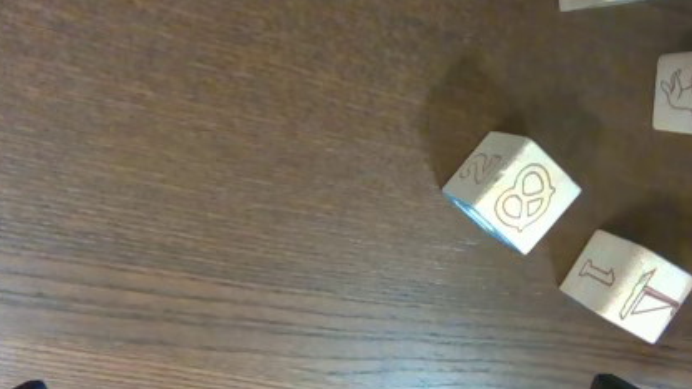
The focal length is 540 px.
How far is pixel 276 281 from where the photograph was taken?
0.212m

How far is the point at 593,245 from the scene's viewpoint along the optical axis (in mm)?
230

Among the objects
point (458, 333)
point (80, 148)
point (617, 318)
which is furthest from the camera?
point (458, 333)

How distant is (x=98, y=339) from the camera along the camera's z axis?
0.202m

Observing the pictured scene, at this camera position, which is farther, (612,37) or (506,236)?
(612,37)

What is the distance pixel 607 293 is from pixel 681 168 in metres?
0.069

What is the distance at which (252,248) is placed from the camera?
0.680ft

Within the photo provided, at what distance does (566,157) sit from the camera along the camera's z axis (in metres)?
0.225

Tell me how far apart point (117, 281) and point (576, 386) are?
206mm

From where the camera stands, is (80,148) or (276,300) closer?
(80,148)

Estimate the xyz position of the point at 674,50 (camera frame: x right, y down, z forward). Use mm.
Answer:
(132, -58, 225)

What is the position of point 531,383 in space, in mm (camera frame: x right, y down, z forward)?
(84, 86, 243)

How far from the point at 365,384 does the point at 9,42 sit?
7.34 inches

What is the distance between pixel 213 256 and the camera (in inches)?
8.07

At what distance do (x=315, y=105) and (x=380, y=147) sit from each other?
0.097 feet

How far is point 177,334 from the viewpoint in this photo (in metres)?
0.208

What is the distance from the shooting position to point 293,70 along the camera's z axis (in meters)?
0.198

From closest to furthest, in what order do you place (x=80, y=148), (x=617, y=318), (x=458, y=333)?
(x=80, y=148)
(x=617, y=318)
(x=458, y=333)

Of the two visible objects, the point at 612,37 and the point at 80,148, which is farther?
the point at 612,37

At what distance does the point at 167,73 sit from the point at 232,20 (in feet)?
0.097

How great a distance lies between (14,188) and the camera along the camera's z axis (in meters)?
0.187

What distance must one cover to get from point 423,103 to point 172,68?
0.306 feet

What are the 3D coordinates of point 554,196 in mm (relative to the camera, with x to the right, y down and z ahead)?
(73, 1, 192)
